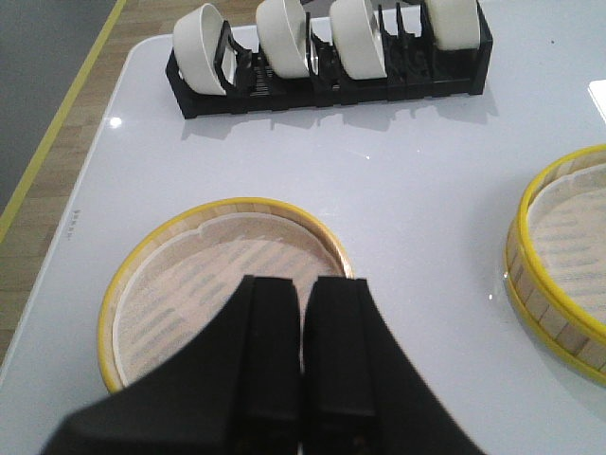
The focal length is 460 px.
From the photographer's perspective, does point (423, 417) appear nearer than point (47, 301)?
Yes

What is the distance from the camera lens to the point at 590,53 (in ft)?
2.058

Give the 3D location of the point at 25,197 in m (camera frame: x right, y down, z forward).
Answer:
(-1.108, -0.035, 1.861)

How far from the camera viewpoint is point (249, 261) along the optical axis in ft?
1.506

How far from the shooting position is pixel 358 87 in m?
0.609

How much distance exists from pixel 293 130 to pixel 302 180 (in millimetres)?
89

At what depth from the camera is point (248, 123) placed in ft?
2.058

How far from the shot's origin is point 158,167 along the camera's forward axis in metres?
0.597

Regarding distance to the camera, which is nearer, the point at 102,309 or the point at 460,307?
the point at 102,309

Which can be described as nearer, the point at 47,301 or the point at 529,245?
the point at 529,245

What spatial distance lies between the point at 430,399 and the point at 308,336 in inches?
1.16

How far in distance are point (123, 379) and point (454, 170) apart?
396 mm

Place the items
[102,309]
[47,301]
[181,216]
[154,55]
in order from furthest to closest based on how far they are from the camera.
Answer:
[154,55], [47,301], [181,216], [102,309]

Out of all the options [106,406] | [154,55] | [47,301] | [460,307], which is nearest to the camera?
[106,406]

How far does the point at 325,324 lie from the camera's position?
95 mm

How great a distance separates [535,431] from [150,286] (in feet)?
1.153

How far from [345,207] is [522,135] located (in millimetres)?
230

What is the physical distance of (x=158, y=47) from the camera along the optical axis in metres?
0.770

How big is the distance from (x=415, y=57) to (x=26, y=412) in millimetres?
600

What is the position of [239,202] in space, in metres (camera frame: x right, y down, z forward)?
(-0.064, -0.004, 0.462)

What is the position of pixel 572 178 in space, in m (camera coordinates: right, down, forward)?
(0.259, -0.027, 0.451)

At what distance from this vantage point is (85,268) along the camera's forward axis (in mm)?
511

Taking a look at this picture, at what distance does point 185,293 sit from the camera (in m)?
0.444
